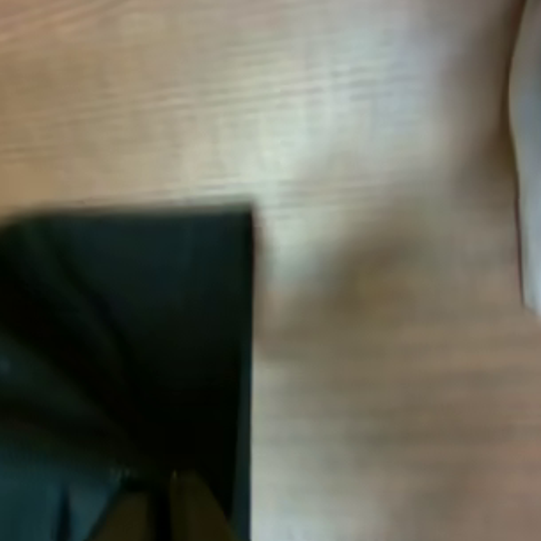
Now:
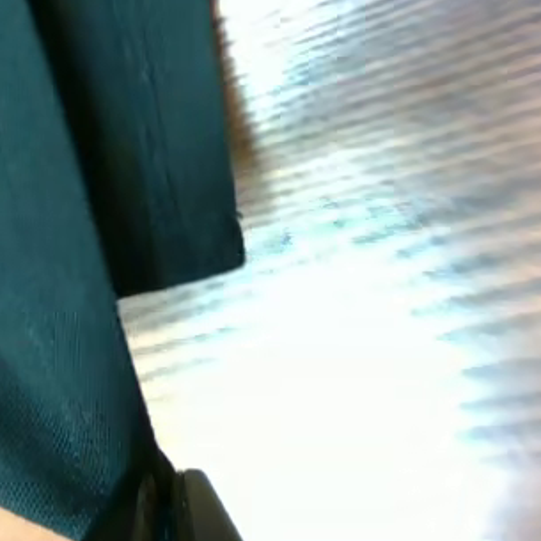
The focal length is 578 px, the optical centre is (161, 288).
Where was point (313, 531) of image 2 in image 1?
out of view
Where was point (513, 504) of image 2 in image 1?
out of view
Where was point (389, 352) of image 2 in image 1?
out of view
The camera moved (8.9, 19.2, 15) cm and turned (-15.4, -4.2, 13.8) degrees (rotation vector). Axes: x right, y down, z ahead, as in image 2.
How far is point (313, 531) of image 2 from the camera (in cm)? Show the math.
In image 1: out of view, so can't triangulate
Depth ≈ 18.0 cm
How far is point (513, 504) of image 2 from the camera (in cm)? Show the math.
In image 1: out of view, so can't triangulate
Depth ≈ 15.5 cm
